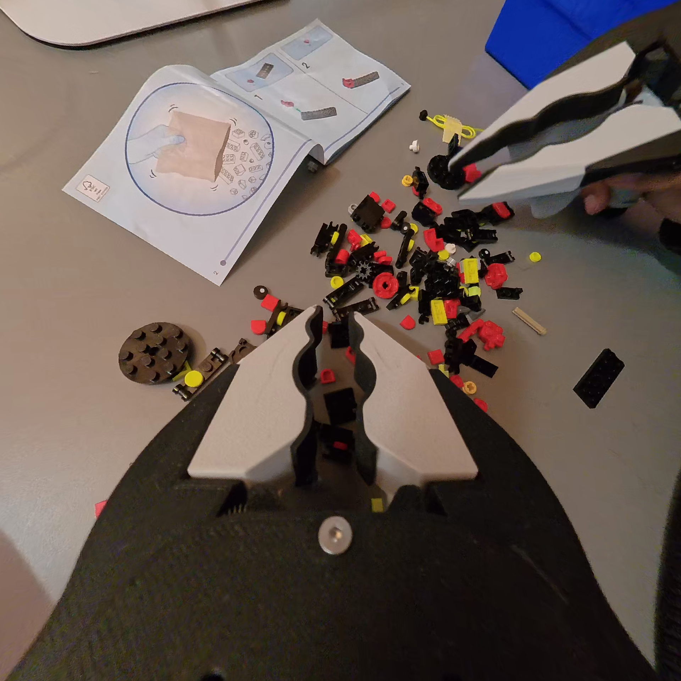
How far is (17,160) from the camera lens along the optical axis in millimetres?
159

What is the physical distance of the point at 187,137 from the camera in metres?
0.165

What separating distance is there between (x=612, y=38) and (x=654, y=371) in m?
0.214

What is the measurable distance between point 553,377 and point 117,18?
15.43 inches

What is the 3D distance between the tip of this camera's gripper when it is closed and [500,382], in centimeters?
11.3

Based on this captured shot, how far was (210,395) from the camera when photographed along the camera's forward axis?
0.084 meters

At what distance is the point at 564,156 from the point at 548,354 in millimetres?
119

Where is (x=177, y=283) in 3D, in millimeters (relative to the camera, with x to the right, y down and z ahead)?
(-90, -31, 157)

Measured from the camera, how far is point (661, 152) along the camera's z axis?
14.2cm

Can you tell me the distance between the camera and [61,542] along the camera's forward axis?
11.4cm

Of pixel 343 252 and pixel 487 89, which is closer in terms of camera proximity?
pixel 343 252

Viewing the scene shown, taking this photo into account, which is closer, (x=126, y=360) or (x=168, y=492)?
(x=168, y=492)

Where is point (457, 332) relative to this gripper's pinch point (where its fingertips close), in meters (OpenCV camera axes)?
(0.075, 0.010, 0.032)

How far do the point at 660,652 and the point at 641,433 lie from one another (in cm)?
11.3

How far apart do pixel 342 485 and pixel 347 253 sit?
0.132m

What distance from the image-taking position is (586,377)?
0.632ft

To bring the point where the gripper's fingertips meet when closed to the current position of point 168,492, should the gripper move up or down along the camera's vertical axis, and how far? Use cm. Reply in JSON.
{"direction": "down", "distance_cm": 4.6}

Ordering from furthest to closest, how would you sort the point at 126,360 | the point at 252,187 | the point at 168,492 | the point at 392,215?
the point at 392,215
the point at 252,187
the point at 126,360
the point at 168,492

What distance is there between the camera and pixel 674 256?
0.258 metres

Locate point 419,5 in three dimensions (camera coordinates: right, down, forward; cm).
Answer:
(8.3, -35.4, 30.2)

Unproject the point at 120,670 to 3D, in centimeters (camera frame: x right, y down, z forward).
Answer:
(-2.8, 4.3, 3.7)

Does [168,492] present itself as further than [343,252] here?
No

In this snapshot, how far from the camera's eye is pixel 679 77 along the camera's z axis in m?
0.148

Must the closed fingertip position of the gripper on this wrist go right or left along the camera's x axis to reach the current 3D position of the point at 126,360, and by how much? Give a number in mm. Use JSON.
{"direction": "left", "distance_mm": 102}

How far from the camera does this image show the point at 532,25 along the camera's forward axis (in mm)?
263

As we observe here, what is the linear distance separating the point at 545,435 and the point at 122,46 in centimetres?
38.5

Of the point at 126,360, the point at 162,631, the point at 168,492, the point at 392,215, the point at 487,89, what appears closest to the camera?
the point at 162,631
